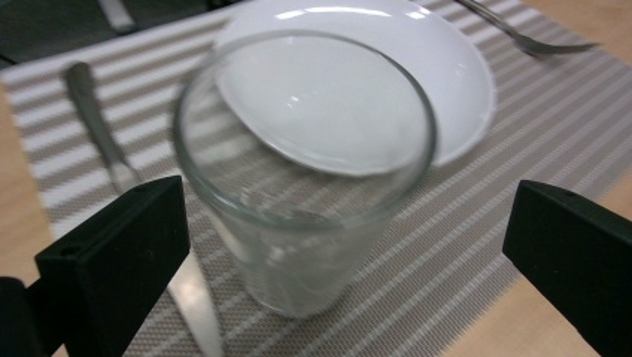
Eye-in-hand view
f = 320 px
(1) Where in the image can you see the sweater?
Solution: I can't find the sweater in this picture.
(2) Give a pixel on the knife, and its distance along the optical axis in centimeters.
Solution: (x=112, y=156), 19.3 cm
(3) Point to a striped placemat.
Solution: (x=461, y=223)
